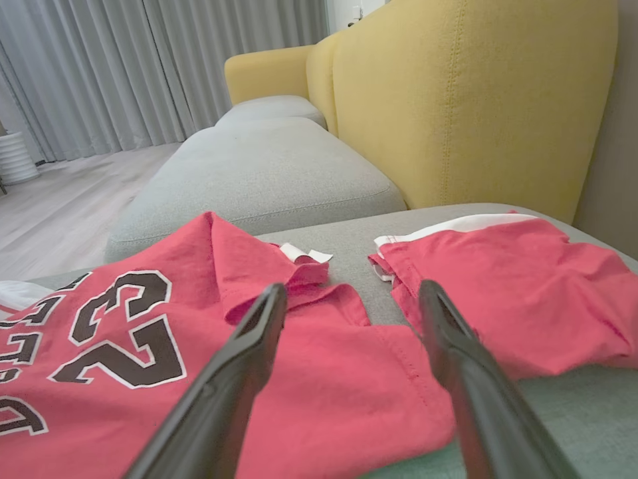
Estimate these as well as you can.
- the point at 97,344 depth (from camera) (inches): 8.8
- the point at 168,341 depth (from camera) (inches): 8.4
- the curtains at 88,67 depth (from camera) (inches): 123.5
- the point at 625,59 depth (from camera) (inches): 18.8
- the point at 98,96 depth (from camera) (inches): 127.4
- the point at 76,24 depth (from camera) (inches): 118.0
